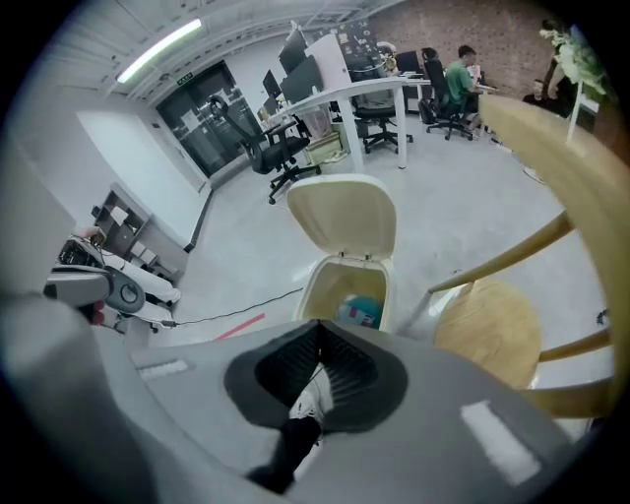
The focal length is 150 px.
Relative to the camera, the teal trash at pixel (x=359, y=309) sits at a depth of 56 cm.
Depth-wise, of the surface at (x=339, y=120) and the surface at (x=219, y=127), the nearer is the surface at (x=339, y=120).
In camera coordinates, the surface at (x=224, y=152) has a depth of 295 cm.
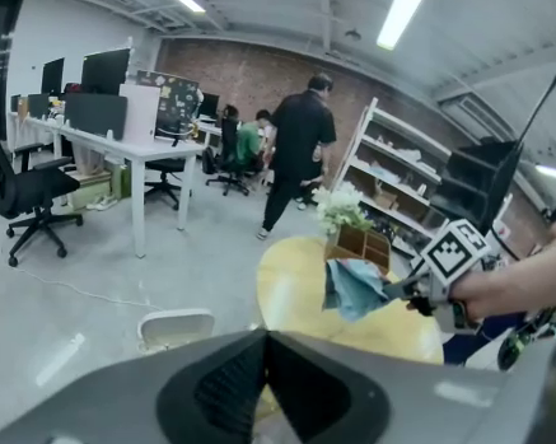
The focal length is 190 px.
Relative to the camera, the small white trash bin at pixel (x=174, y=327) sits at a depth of 39 cm.
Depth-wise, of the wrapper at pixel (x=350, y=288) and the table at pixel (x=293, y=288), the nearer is the wrapper.
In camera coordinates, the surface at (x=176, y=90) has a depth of 90 cm.
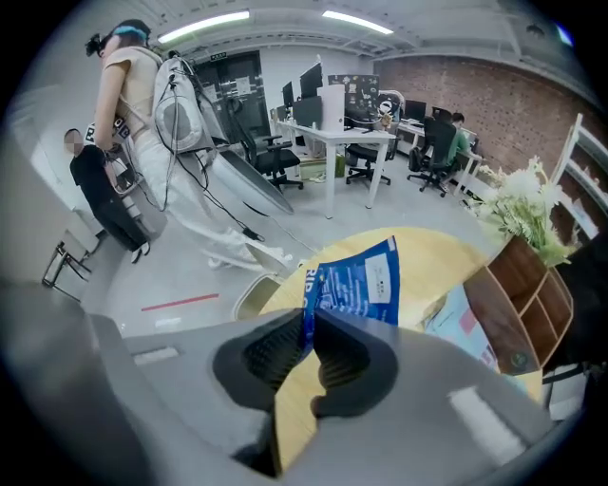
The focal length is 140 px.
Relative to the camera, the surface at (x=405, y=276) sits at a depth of 21 cm.
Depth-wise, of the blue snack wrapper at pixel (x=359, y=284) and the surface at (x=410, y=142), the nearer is the blue snack wrapper at pixel (x=359, y=284).
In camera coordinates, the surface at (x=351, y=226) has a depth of 131 cm.
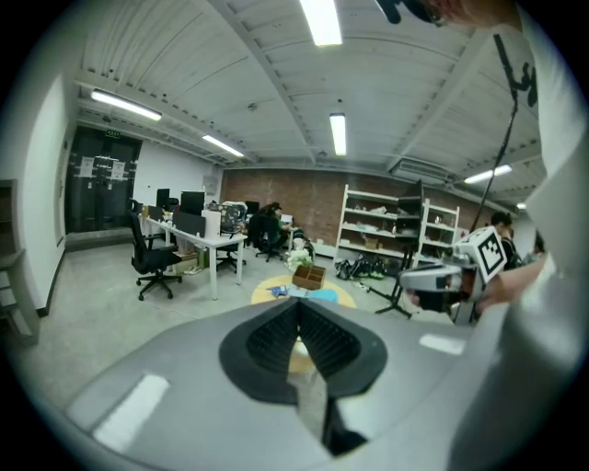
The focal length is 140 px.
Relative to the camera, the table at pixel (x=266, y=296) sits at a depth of 73 cm.
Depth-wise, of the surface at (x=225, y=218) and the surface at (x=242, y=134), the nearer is the surface at (x=225, y=218).
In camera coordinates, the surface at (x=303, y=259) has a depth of 98 cm.
